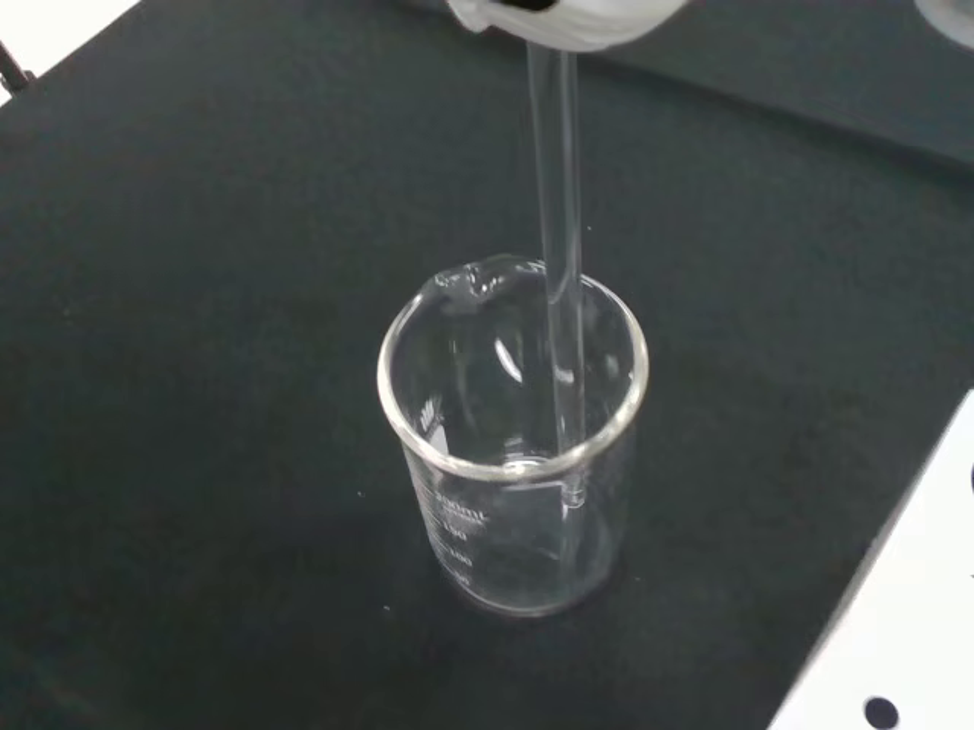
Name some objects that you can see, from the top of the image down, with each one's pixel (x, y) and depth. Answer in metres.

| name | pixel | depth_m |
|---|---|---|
| clear glass beaker | [521, 526] | 0.242 |
| white board with holes | [897, 653] | 0.276 |

